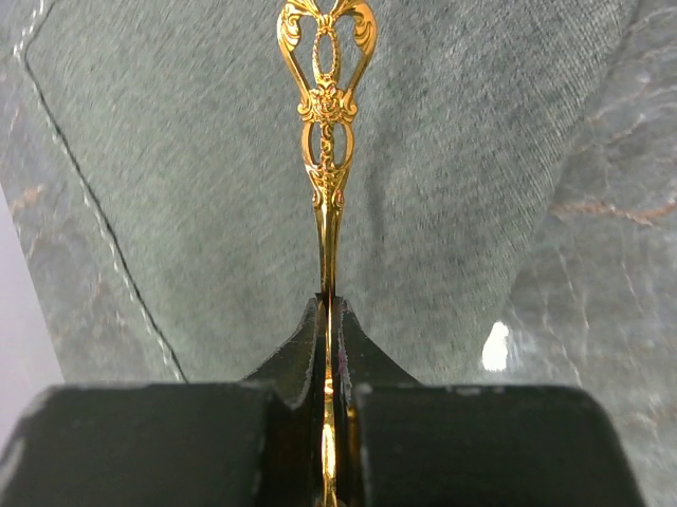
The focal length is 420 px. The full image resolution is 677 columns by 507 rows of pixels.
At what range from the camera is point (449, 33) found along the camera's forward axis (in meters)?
0.135

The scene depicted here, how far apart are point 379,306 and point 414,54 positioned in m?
0.098

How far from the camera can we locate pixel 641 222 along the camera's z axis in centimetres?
12.1

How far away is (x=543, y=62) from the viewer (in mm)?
123

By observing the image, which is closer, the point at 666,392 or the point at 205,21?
the point at 666,392

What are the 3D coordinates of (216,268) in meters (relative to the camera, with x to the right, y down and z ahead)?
(-0.065, 0.008, 0.223)

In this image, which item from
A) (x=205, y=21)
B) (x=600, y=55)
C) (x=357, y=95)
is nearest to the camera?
(x=600, y=55)

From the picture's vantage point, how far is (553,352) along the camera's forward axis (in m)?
0.144

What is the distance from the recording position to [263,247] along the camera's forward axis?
0.201 metres

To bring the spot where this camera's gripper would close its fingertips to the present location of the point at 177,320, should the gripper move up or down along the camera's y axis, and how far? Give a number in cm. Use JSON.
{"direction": "down", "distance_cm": 2.0}

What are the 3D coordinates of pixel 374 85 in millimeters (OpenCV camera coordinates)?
(14, -63, 152)

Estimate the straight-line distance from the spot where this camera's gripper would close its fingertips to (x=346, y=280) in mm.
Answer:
32

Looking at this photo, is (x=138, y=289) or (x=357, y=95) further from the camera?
(x=138, y=289)

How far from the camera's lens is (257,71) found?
0.177m

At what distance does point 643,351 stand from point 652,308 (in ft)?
0.048

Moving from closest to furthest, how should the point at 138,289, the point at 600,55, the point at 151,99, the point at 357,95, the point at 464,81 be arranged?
1. the point at 600,55
2. the point at 464,81
3. the point at 357,95
4. the point at 151,99
5. the point at 138,289

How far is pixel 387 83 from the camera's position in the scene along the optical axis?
150 millimetres

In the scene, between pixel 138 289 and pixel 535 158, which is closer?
pixel 535 158

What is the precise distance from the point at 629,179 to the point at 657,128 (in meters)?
0.015

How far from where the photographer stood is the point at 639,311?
127mm

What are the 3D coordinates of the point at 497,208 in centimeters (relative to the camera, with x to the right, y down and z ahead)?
(5.5, -1.6, 14.1)

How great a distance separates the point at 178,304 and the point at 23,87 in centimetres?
18.8

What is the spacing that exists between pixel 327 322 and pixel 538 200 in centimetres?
7.9

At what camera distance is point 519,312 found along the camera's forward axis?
0.480ft

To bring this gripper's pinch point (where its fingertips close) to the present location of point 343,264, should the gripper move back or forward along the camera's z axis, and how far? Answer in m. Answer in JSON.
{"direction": "forward", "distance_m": 0.029}

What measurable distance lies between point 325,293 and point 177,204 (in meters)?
0.129

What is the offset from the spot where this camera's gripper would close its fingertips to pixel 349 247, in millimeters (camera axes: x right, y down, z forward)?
(7, -24, 26)
